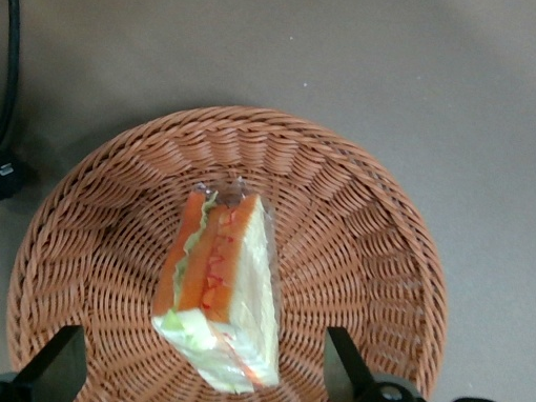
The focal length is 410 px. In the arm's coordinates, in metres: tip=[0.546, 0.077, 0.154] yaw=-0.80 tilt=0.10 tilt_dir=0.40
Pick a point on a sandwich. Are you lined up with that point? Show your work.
Sandwich: at (220, 282)
Spot straight below the gripper: (209, 313)
Gap right in the picture: about 0.005 m
Gap up in the picture: about 0.011 m
Picture right, in the arm's axes = (cos(yaw), sin(yaw)) = (cos(-0.80), sin(-0.80)) = (0.697, -0.717)
Picture up, in the arm's axes = (-sin(yaw), cos(yaw)) = (0.717, 0.697)
Move = gap right * picture right + gap up * picture up = 0.005 * (0.697, -0.717) + 0.011 * (0.717, 0.697) = (0.011, 0.004) m
Goal = tip + move = (0.546, 0.077) + (0.011, 0.004) = (0.557, 0.081) m
Length of the move = sqrt(0.011^2 + 0.004^2) = 0.012 m
Lined up (within 0.02 m)? 0.012 < 0.02, so yes
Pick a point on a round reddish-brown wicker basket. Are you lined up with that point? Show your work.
Round reddish-brown wicker basket: at (362, 230)
Spot straight below the gripper: (209, 313)
Gap right in the picture: about 0.109 m
Gap up in the picture: about 0.021 m
Picture right, in the arm's axes = (cos(yaw), sin(yaw)) = (cos(-0.80), sin(-0.80)) = (0.697, -0.717)
Picture up, in the arm's axes = (-sin(yaw), cos(yaw)) = (0.717, 0.697)
Move = gap right * picture right + gap up * picture up = 0.109 * (0.697, -0.717) + 0.021 * (0.717, 0.697) = (0.091, -0.064) m
Goal = tip + move = (0.546, 0.077) + (0.091, -0.064) = (0.637, 0.013) m
Length of the move = sqrt(0.091^2 + (-0.064)^2) = 0.111 m
Lined up (within 0.02 m)? 0.111 >= 0.02, so no
